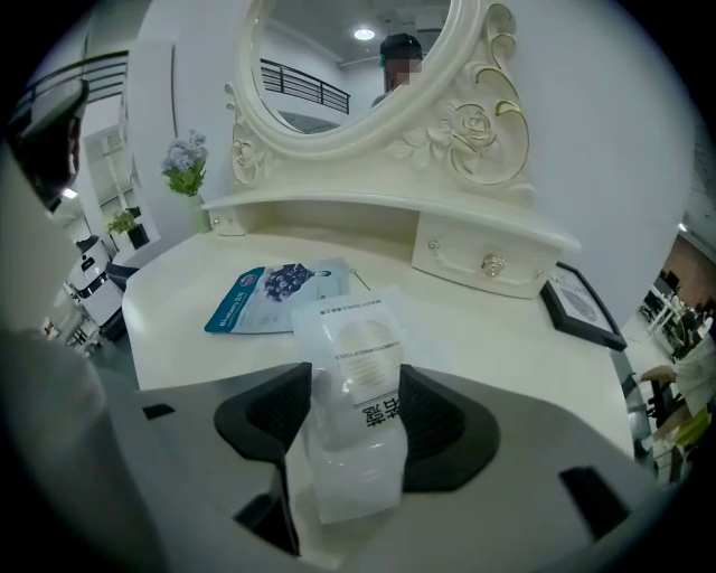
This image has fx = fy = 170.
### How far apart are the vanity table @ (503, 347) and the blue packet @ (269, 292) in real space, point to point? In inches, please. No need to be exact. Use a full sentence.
The real-world distance between the vanity table @ (503, 347) and the blue packet @ (269, 292) is approximately 10 inches.

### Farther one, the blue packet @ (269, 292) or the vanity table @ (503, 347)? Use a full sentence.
Out of the blue packet @ (269, 292) and the vanity table @ (503, 347), the one further from the camera is the blue packet.

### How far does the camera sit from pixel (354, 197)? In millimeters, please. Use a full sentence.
The camera is separated from pixel (354, 197) by 187 millimeters.

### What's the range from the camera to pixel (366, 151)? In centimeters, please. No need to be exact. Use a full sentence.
Looking through the camera, pixel (366, 151) is about 24 centimeters away.

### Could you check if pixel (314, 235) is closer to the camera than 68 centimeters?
Yes.

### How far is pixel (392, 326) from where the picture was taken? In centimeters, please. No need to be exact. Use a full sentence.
Relative to the camera, pixel (392, 326) sits at a depth of 15 centimeters.

